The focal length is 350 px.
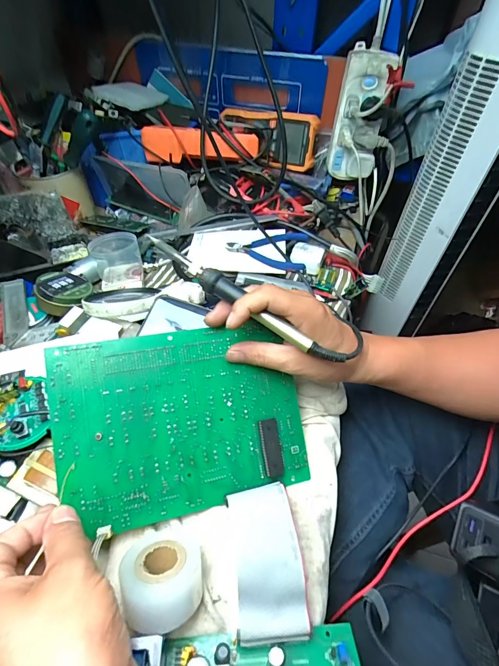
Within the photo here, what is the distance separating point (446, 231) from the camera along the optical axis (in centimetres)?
63.4

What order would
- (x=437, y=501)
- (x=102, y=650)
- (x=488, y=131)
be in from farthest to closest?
(x=488, y=131), (x=437, y=501), (x=102, y=650)

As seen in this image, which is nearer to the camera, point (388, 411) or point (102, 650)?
point (102, 650)

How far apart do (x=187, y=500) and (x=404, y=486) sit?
254 millimetres

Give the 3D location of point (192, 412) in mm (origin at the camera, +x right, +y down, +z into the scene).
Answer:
(-52, 72, 315)

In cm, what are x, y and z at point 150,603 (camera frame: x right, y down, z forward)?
(-6.8, 18.7, 23.9)

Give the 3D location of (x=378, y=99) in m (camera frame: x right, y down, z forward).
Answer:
(0.201, -0.365, 0.542)

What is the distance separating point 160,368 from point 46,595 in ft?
0.564

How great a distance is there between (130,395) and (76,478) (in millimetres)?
76

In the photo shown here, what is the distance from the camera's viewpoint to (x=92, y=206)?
58.0 centimetres

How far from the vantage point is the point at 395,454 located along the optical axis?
1.271 ft

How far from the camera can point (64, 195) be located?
52.7 cm

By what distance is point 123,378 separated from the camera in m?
0.303

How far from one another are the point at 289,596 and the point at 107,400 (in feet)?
0.682

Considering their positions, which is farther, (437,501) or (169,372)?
(437,501)

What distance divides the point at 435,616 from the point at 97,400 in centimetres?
41.6

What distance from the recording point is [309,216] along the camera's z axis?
53.7 centimetres

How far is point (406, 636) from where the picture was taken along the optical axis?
35.7 centimetres

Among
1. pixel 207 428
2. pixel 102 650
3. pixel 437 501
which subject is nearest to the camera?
pixel 102 650

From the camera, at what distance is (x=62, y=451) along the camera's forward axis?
284 mm

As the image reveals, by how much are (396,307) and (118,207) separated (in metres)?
0.608

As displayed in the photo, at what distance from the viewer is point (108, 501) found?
288mm
